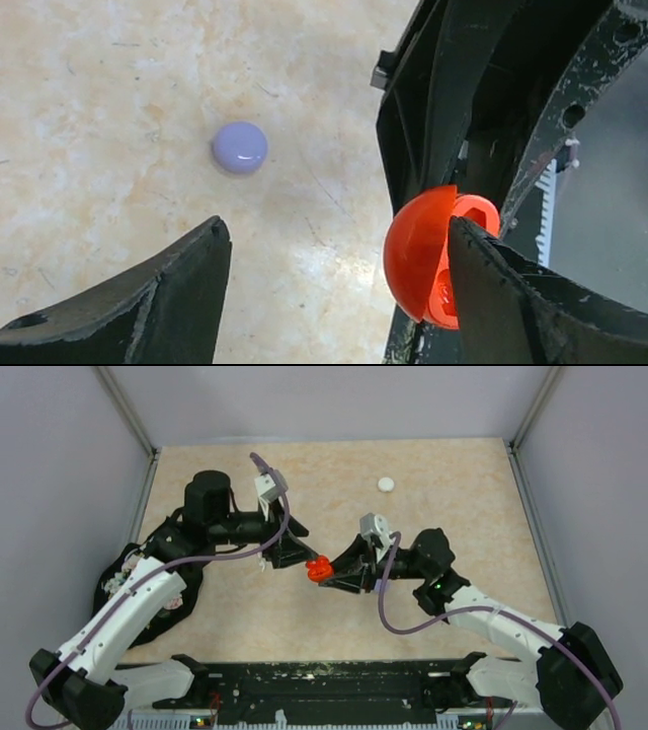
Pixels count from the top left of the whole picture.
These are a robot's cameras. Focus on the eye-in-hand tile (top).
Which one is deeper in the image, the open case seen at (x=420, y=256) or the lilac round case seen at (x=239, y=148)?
The lilac round case lies farther out.
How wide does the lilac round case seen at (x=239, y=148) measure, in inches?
2.0in wide.
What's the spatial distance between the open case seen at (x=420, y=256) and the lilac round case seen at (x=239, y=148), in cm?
Close to 31.6cm.
